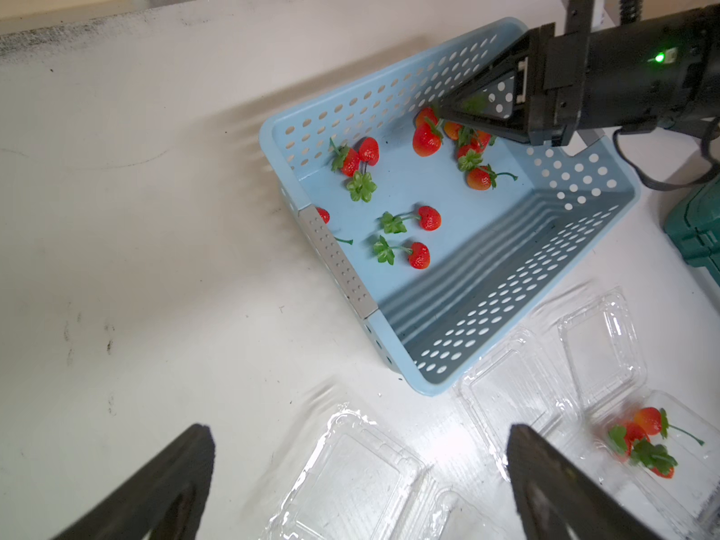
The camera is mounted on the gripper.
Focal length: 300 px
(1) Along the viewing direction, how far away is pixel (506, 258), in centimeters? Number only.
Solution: 32.9
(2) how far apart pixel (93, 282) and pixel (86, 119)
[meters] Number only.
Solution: 0.139
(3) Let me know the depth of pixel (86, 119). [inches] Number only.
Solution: 10.3
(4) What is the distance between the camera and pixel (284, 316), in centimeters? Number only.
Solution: 26.3
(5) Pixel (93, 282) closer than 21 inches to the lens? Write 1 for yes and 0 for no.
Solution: 1
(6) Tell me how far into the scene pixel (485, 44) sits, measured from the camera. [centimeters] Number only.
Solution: 29.7
